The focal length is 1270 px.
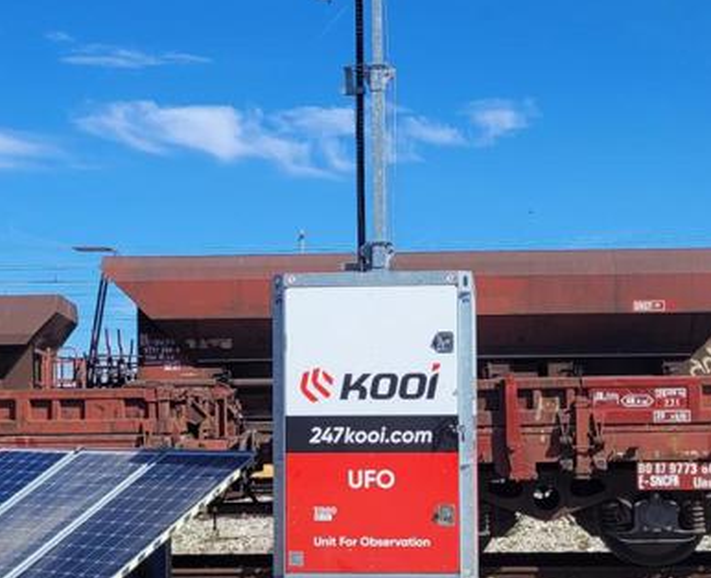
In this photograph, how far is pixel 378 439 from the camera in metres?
7.48

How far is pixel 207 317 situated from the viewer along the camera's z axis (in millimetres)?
17557

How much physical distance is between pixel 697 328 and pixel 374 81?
1006cm

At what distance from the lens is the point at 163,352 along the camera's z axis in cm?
1797

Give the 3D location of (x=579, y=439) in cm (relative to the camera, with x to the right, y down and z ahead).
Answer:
(206, 139, 1163)

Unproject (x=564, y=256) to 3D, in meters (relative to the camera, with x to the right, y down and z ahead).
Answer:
(2.96, -0.44, 18.11)

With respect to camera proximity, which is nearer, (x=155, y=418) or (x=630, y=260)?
(x=155, y=418)

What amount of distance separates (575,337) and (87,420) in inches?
295

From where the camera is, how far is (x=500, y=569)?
11710 millimetres

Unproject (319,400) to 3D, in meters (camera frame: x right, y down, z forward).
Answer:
(-0.21, 0.67, 7.52)

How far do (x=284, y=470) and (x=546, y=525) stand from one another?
1069cm

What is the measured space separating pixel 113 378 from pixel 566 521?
671 centimetres

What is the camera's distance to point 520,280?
17641mm

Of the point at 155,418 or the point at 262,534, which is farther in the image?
the point at 262,534

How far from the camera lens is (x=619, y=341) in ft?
58.7

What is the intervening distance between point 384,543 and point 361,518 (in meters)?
0.20

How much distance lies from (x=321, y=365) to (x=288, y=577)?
1282mm

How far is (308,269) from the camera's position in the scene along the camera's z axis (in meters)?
18.1

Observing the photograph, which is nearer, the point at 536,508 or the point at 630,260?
the point at 536,508

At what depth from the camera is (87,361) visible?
17782 mm

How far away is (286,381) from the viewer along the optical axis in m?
7.54
